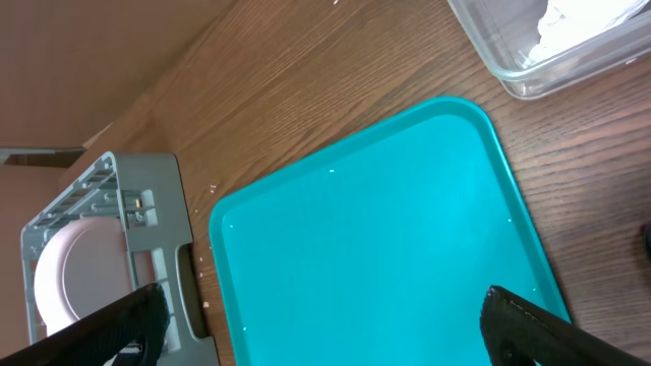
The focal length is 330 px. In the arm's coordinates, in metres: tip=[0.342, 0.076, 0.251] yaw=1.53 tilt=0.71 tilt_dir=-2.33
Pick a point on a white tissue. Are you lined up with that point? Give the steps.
White tissue: at (577, 19)
Where the gripper would land, going straight down: (472, 222)
Gap right in the image ≈ 0.078 m
Gap up in the image ≈ 0.157 m
Image right, in the arm's axes = (cos(yaw), sin(yaw)) = (cos(1.53), sin(1.53)) = (0.041, 0.999)
Image up, in the arm's axes = (-sin(yaw), cos(yaw)) = (-0.999, 0.041)
Move = gap right × image right + gap up × image up = 0.078 × (0.041, 0.999) + 0.157 × (-0.999, 0.041) = (-0.154, 0.084) m
Goal = tip + move = (0.342, 0.076) + (-0.154, 0.084) = (0.188, 0.160) m
Distance to move = √((-0.154)² + 0.084²) = 0.175 m
Lined up (within 0.02 m)? 0.175 ≥ 0.02, so no
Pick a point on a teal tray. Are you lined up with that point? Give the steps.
Teal tray: at (367, 242)
Where the gripper would land, going straight down: (472, 222)
Gap right in the image ≈ -0.110 m
Gap up in the image ≈ -0.031 m
Image right, in the arm's axes = (cos(yaw), sin(yaw)) = (cos(1.53), sin(1.53)) = (0.041, 0.999)
Image up, in the arm's axes = (-sin(yaw), cos(yaw)) = (-0.999, 0.041)
Move = gap right × image right + gap up × image up = -0.110 × (0.041, 0.999) + (-0.031) × (-0.999, 0.041) = (0.026, -0.111) m
Goal = tip + move = (0.342, 0.076) + (0.026, -0.111) = (0.368, -0.035) m
Distance to move = √(0.026² + (-0.111)²) = 0.114 m
Lined up (within 0.02 m)? 0.114 ≥ 0.02, so no
